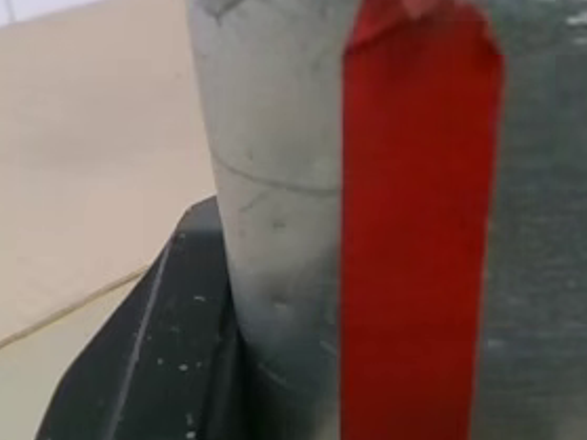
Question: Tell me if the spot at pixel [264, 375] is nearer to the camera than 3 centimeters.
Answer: no

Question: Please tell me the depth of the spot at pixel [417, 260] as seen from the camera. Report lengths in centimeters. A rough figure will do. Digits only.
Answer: 6

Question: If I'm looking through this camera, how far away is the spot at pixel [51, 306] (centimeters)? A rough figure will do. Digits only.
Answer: 30

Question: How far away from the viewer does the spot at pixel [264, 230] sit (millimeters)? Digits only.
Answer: 62

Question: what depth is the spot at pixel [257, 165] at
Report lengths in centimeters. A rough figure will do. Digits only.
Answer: 6

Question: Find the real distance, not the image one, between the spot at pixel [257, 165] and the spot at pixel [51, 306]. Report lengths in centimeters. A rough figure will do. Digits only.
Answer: 25

